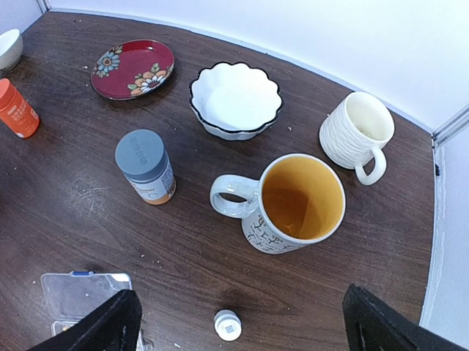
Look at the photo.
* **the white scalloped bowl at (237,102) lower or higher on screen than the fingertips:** Higher.
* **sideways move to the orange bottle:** 14 inches to the left.
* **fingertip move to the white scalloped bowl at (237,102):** 0 inches to the left / 1 inch up / 13 inches forward.
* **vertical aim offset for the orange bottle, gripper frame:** 2 inches up.
